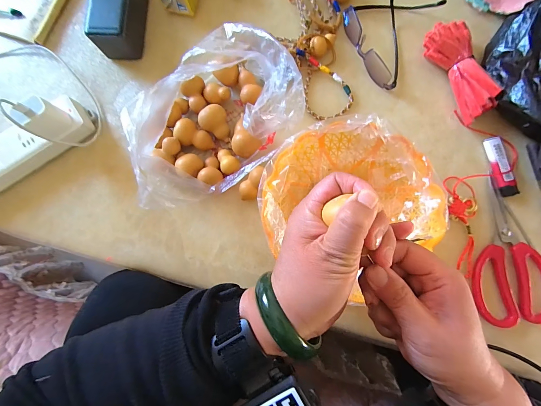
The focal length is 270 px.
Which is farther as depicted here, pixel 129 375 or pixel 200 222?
pixel 200 222

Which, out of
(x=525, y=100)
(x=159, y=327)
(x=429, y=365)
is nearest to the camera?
(x=429, y=365)

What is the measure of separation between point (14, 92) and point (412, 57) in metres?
0.589

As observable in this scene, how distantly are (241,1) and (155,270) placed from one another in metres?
0.409

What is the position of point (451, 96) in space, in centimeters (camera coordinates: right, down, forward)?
(25.3, -14.9, 37.2)

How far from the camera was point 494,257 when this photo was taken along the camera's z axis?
0.335 meters

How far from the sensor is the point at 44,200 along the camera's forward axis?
384 millimetres

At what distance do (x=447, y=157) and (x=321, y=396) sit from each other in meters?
0.461

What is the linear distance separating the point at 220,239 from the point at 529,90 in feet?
1.365

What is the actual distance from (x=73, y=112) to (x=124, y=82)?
82mm

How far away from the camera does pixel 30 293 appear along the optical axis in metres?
0.594

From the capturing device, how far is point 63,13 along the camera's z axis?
0.431 m

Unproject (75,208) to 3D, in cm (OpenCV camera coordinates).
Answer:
(-26.6, 0.8, 37.9)

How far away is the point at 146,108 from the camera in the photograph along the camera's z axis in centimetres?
27.8

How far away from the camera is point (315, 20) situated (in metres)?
0.389

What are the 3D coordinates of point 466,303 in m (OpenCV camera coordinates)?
(0.145, 0.075, 0.193)

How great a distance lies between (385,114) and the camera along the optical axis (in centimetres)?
37.6

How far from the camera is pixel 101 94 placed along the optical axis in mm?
404

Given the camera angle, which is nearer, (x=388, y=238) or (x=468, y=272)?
(x=388, y=238)

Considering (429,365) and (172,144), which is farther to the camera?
(172,144)

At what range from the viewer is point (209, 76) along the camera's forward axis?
39.0 cm

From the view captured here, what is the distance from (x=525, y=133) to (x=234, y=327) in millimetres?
439

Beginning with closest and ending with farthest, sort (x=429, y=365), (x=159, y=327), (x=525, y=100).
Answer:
1. (x=429, y=365)
2. (x=159, y=327)
3. (x=525, y=100)
